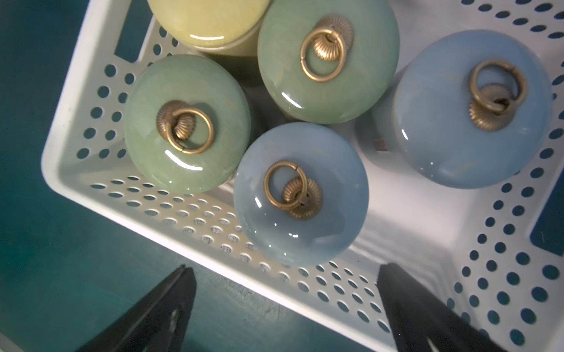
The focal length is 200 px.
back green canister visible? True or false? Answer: True.
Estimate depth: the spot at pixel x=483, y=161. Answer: 106 millimeters.
